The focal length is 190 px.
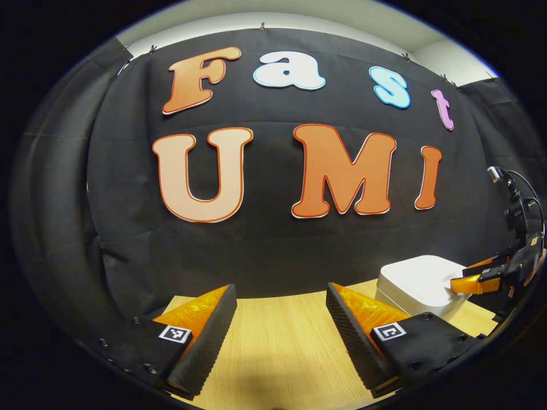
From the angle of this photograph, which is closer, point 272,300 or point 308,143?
point 308,143

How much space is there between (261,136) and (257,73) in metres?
0.245

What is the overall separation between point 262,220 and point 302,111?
38.0 cm

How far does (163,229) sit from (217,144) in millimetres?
341

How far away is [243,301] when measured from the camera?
60.0cm

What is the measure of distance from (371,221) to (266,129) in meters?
0.475

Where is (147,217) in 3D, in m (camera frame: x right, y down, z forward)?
(-0.410, 0.044, 0.489)

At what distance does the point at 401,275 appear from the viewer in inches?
12.59

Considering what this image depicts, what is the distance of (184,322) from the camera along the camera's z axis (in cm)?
7.3

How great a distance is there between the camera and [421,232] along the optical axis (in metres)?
0.615

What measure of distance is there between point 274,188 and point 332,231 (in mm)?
242

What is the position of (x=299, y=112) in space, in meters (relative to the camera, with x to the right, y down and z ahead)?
(0.072, -0.300, 0.455)

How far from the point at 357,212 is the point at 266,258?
1.104ft

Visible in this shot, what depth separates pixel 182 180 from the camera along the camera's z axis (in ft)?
1.549

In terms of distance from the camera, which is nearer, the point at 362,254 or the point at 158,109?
the point at 158,109

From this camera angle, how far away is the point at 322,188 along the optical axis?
50.8 cm

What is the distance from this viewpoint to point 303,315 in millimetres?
522

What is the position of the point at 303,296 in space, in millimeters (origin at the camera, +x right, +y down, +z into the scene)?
(116, 411, 628)

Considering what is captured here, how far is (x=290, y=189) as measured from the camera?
0.505 metres

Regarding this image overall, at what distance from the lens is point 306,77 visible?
42.9cm
